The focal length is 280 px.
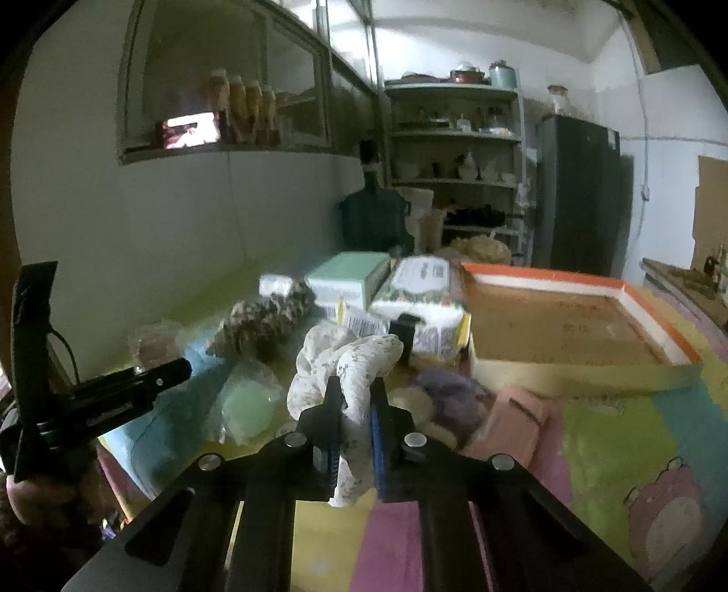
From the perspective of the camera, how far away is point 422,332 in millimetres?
210

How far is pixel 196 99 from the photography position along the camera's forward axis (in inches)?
14.10

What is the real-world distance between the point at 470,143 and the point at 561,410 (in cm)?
220.2

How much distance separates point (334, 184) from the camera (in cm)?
102.0

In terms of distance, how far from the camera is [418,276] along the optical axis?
27.2cm

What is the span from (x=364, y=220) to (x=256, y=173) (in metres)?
0.54

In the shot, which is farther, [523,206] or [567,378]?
[523,206]

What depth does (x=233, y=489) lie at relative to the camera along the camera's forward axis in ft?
0.20

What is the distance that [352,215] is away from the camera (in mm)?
1048

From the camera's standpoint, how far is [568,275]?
1.083 ft

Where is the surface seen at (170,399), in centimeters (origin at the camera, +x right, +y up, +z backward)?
(-17.8, -8.4, -21.3)

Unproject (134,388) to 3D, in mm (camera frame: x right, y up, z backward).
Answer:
(-131, -45, -121)

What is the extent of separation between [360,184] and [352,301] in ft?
4.03

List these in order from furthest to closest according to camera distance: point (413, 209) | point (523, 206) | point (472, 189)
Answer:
point (472, 189)
point (523, 206)
point (413, 209)

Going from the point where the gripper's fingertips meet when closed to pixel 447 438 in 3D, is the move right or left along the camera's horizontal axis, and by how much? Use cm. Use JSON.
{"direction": "right", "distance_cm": 5.2}

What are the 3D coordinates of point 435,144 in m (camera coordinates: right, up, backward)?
(0.595, 1.289, -1.836)

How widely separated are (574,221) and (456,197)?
0.94m

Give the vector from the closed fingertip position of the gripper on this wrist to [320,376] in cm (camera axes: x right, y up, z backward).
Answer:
(-2.0, 0.3, -0.9)

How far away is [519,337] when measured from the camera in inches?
10.07

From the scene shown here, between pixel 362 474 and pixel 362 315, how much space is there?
0.423ft

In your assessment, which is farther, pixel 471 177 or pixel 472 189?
pixel 472 189

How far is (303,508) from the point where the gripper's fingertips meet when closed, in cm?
8.4

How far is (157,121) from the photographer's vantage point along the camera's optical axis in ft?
1.04

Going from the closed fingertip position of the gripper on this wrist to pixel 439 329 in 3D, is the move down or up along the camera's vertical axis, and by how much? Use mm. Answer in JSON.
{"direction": "up", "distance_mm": 23}

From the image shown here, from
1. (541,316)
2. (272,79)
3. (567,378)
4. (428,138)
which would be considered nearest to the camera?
(567,378)

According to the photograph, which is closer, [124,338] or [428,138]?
[124,338]

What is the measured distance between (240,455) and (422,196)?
1.37 m
